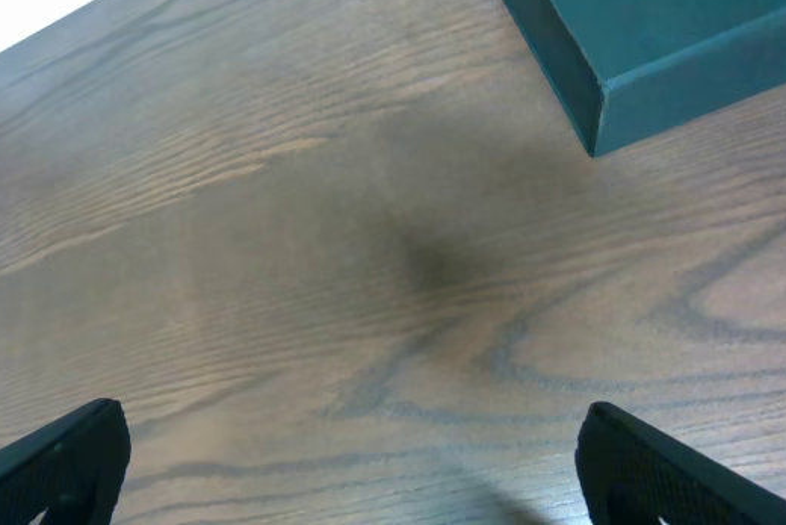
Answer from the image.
| the box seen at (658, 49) along-axis offset from fingertips (centimetres) | 22 |
| fingertip aim correction toward the box (centimetres; use signs: + is left and down) | -17, -6 |
